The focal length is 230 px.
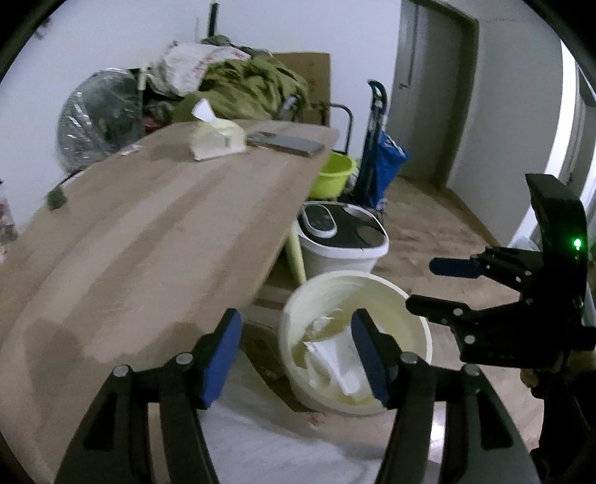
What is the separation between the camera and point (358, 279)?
377 millimetres

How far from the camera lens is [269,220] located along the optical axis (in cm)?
24.0

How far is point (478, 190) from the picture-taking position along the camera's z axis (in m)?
1.655

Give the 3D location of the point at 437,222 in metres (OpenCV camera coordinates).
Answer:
(1.257, -0.276, 1.693)

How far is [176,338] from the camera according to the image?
13.7cm

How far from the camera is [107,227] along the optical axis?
0.221 meters

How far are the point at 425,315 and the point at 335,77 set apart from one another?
2.040m

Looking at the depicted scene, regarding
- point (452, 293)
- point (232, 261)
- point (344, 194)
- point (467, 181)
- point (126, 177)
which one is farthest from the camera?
point (467, 181)

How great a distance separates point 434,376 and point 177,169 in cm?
41.9

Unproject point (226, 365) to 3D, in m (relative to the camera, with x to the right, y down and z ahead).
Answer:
(-0.029, 0.049, 0.088)

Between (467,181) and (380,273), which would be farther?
(467,181)

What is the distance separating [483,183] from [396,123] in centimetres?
108.1

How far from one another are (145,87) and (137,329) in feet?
3.310

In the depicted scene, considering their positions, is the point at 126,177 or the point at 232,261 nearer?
the point at 232,261

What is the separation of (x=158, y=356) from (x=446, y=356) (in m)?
1.127

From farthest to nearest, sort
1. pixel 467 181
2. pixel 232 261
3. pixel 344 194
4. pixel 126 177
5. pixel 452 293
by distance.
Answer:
pixel 467 181
pixel 344 194
pixel 452 293
pixel 126 177
pixel 232 261

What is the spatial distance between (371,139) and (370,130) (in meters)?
0.074

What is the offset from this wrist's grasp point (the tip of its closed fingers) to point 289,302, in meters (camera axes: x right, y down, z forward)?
(-0.006, 0.035, 0.194)

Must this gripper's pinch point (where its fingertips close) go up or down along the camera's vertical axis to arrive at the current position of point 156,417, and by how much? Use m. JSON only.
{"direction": "down", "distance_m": 0.065}

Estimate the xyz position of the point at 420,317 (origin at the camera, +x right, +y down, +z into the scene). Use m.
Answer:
(0.204, 0.103, 0.316)

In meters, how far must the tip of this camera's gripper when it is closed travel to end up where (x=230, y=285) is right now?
0.068

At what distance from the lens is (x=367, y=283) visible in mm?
376

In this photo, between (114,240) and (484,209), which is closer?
(114,240)

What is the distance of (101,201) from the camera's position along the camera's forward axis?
10.52 inches

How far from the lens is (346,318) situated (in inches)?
16.82

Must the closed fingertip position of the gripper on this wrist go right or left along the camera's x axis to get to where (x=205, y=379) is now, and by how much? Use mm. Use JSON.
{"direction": "left", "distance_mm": 31}

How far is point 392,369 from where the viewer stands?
0.228ft
